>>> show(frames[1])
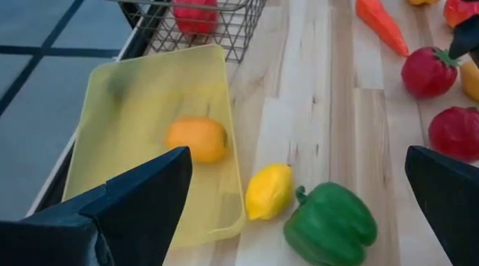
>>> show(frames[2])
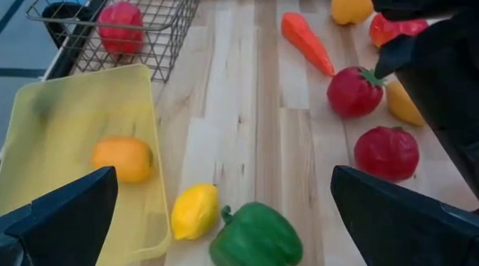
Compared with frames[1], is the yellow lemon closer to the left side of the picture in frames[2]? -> yes
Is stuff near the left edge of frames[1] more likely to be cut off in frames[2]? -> yes
